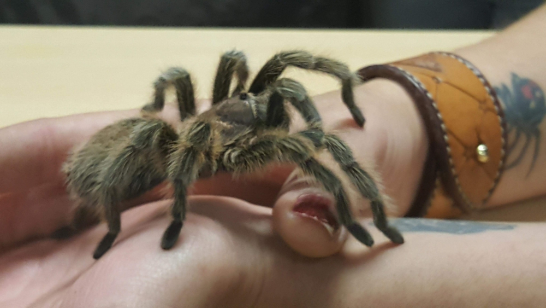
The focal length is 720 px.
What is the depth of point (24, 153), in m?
0.27
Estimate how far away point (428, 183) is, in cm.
28.8
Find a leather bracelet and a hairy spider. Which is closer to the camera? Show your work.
Leather bracelet: at (451, 131), depth ≈ 28.3 cm
Hairy spider: at (219, 146), depth ≈ 25.0 cm
Compare the depths: 25.0 < 28.3
Closer to the camera: hairy spider
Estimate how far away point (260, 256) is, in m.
0.24
